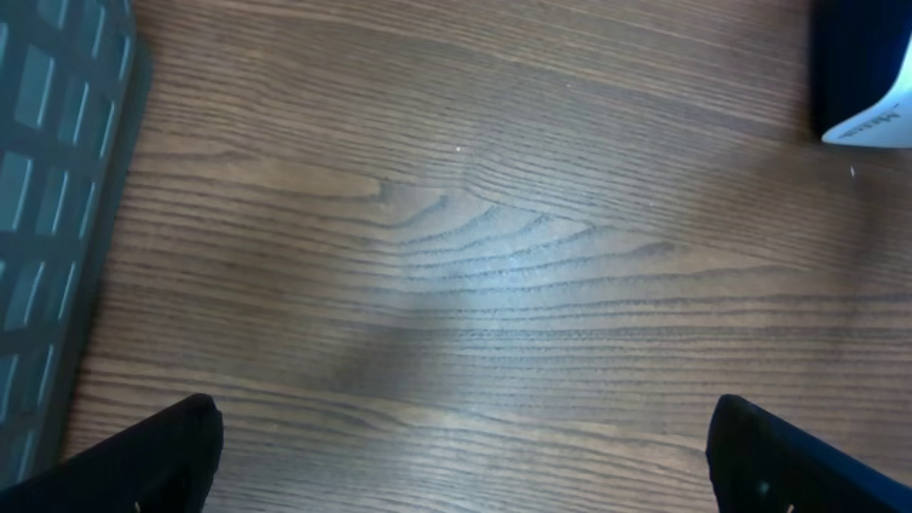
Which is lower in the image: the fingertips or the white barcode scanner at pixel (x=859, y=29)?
In the image, the fingertips appear lower than the white barcode scanner at pixel (x=859, y=29).
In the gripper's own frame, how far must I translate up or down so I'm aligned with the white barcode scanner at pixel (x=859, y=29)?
Move the gripper 7.4 cm up.
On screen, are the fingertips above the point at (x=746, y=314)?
No.
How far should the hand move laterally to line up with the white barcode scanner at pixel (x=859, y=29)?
24.6 cm right, more or less.
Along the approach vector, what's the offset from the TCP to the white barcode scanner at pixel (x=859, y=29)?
Looks like 24.4 cm.
